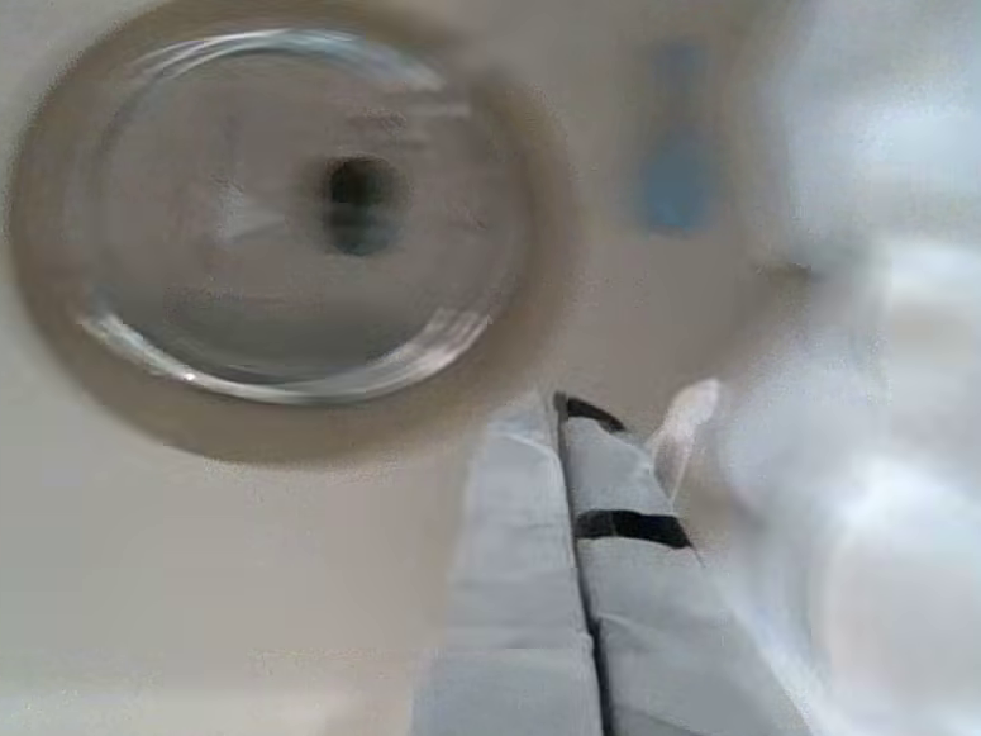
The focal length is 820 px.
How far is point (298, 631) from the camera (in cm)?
38.7
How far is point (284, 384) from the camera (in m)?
0.429
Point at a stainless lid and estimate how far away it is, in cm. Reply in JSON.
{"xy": [287, 213], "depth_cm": 45.9}
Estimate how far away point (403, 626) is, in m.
0.394
